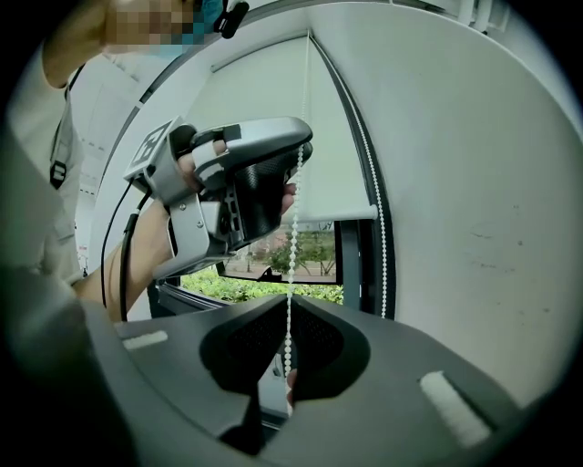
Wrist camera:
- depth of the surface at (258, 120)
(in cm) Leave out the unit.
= 9.7
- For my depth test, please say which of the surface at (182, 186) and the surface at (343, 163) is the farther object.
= surface at (343, 163)
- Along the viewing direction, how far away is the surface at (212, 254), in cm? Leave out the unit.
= 9.6
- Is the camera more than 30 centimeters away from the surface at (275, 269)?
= Yes
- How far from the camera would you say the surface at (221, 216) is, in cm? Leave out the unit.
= 10.0
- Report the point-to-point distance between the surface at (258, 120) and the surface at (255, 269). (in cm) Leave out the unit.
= 66.8
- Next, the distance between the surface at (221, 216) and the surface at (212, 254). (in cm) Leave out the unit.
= 3.0
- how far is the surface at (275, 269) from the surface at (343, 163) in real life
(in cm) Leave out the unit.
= 55.1
